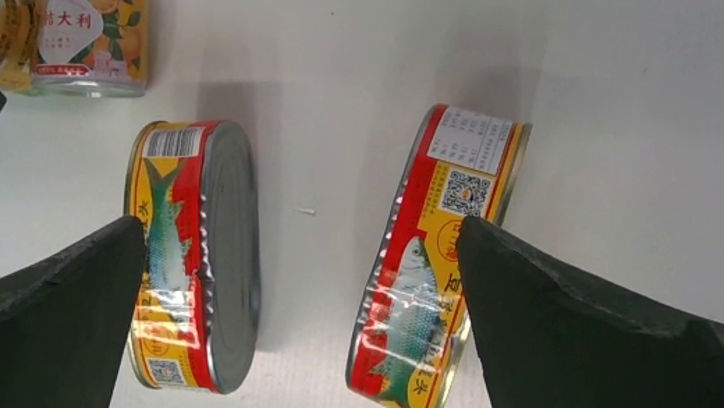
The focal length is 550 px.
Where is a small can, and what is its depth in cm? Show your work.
Pixel: (93, 3)
Edge pixels: (41, 23), (148, 24)
Size in pixels = sqrt((148 - 41)^2 + (24 - 23)^2) = 107 px
True size ≈ 5.7 cm
Distance from the camera = focal length * true size / size in pixels = 550 * 5.7 / 107 = 29.3 cm
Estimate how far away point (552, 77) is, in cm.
27.6
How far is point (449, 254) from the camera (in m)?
0.22
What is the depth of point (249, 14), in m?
0.33
